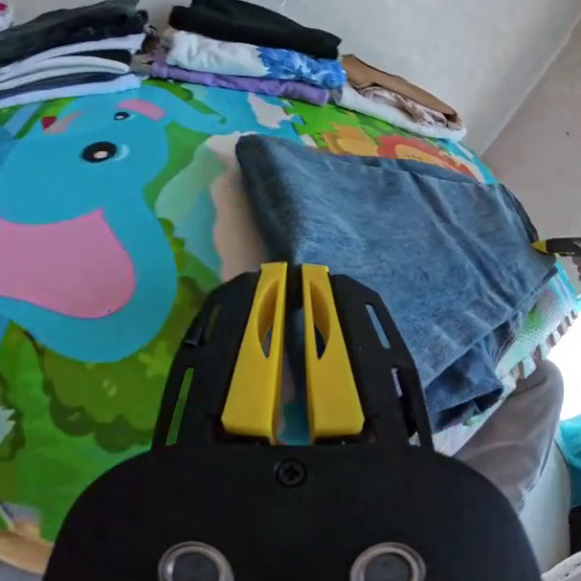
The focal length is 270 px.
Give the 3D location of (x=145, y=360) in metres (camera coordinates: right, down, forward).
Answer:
(-0.128, 0.064, 0.217)

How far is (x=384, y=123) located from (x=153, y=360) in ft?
2.783

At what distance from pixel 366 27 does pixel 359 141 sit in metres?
0.709

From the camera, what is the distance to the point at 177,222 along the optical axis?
11.68 inches

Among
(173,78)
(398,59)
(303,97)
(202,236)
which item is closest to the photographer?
(202,236)

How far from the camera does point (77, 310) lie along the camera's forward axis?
210 millimetres

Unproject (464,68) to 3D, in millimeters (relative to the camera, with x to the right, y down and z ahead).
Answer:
(928, -1141, 916)

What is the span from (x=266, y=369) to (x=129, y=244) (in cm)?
26.0

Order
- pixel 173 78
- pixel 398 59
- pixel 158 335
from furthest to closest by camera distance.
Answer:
pixel 398 59 → pixel 173 78 → pixel 158 335

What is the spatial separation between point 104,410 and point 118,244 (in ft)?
0.557

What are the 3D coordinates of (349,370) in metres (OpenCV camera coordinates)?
(0.017, 0.024, 0.076)

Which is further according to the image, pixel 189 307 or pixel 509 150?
pixel 509 150

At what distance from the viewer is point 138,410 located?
0.196m

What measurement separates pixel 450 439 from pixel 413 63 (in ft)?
4.662

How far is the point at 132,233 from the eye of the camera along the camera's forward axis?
26.9 cm

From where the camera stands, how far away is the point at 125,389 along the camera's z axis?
0.200 metres

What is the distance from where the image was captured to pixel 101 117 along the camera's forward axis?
0.344 metres

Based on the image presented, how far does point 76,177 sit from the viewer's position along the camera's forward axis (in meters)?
0.273

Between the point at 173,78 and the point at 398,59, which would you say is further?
the point at 398,59

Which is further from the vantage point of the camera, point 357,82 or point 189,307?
point 357,82

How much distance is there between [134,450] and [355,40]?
1319 mm

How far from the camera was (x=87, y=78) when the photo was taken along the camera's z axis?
33.4 cm

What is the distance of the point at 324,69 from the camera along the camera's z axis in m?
0.504
